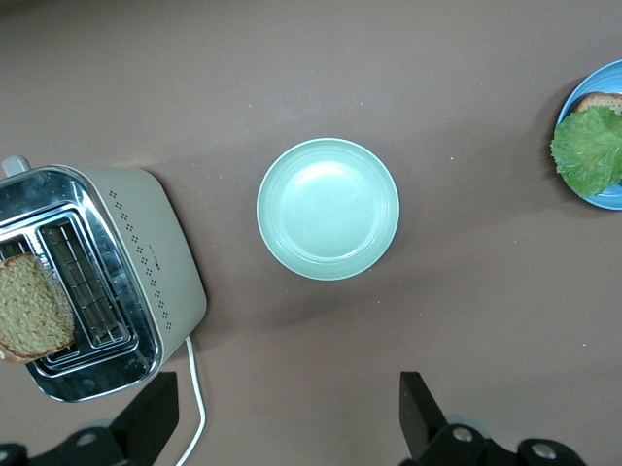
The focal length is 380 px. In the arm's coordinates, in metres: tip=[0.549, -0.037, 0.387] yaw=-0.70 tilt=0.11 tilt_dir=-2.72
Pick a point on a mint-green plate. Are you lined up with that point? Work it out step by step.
Mint-green plate: at (329, 209)
Spot straight below the gripper: (319, 229)
Gap right in the image ≈ 0.015 m
Gap up in the image ≈ 0.029 m
Image right, in the arm's axes = (cos(yaw), sin(yaw)) = (cos(-0.70), sin(-0.70)) = (0.765, -0.644)
Image up, in the arm's axes = (-sin(yaw), cos(yaw)) = (0.644, 0.765)
Move = gap right * image right + gap up * image up = 0.015 * (0.765, -0.644) + 0.029 * (0.644, 0.765) = (0.030, 0.013) m
Goal = tip + move = (0.549, -0.037) + (0.030, 0.013) = (0.579, -0.024) m
Distance to move = sqrt(0.030^2 + 0.013^2) = 0.033 m
Lined up (within 0.02 m)? 0.033 >= 0.02, so no
